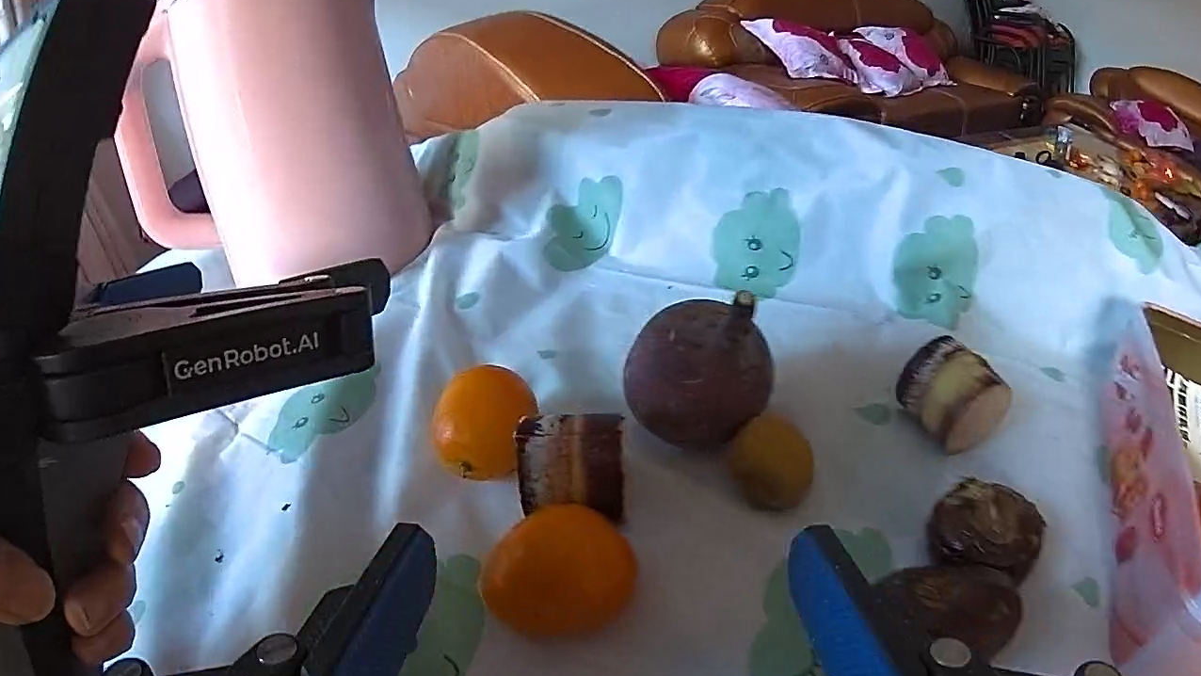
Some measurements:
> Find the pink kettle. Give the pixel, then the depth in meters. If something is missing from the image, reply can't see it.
x=293, y=108, 0.249 metres
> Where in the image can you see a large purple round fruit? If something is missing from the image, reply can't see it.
x=697, y=377
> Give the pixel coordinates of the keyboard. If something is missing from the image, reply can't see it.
can't see it
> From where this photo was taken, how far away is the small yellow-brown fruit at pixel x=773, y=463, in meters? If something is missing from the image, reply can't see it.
0.166 metres
